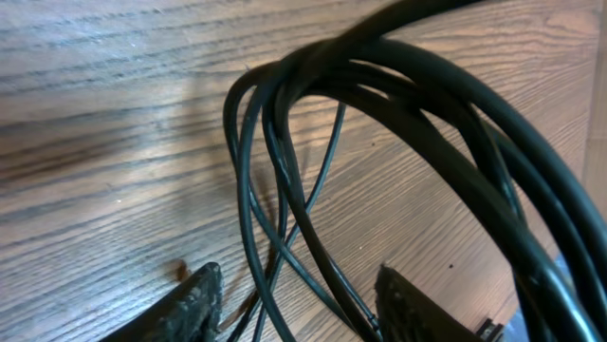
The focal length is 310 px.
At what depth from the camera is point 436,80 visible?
0.235 feet

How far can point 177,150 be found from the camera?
142 mm

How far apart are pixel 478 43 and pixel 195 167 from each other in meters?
0.28

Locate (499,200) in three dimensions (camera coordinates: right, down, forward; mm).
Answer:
(40, 6, 63)

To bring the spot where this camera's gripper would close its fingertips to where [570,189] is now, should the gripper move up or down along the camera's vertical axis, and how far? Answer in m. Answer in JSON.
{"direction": "up", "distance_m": 0.030}

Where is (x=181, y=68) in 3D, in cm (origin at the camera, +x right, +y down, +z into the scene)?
(-5.5, -4.6, 13.7)

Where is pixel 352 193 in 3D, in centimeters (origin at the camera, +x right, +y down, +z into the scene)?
(3.3, 1.5, 21.6)

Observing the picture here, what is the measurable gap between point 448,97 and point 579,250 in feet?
0.14

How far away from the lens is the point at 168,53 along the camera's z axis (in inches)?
5.24

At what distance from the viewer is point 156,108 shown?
134 millimetres

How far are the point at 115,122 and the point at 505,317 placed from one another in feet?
1.84

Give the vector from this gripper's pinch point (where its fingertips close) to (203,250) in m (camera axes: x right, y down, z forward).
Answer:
(-0.050, 0.006, 0.061)

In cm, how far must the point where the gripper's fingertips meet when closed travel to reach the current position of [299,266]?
10.0

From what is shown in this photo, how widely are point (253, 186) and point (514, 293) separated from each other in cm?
48.8

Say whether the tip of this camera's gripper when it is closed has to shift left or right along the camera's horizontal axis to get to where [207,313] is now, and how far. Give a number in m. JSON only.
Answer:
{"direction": "left", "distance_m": 0.024}

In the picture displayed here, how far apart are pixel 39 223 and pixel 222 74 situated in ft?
0.32

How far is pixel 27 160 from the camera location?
11.1 centimetres

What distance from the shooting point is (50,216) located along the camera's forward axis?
0.384 feet

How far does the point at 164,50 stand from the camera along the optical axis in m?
0.13

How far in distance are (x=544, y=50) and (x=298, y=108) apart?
0.39m

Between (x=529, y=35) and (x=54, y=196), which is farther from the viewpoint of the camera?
(x=529, y=35)

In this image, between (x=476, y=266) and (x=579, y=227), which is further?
(x=476, y=266)

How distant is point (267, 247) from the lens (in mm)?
180

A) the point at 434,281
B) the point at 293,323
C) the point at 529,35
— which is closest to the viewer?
the point at 293,323

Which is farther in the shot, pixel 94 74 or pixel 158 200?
pixel 158 200

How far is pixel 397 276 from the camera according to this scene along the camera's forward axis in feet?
0.27

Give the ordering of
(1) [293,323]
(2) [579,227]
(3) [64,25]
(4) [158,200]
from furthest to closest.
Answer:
(1) [293,323], (4) [158,200], (3) [64,25], (2) [579,227]
